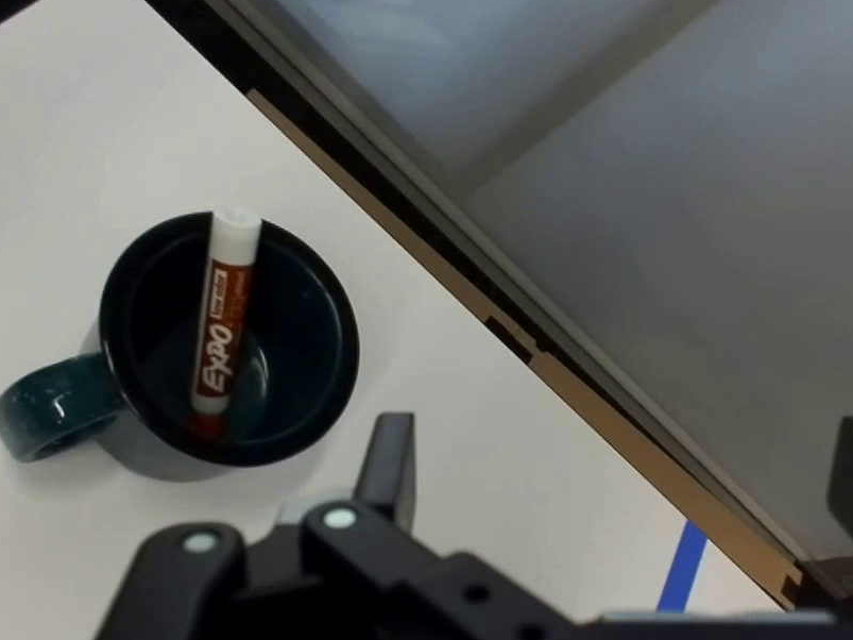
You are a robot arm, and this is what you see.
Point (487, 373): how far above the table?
About 0.000 m
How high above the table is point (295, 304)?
About 0.067 m
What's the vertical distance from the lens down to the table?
About 0.381 m
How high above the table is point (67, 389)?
About 0.074 m
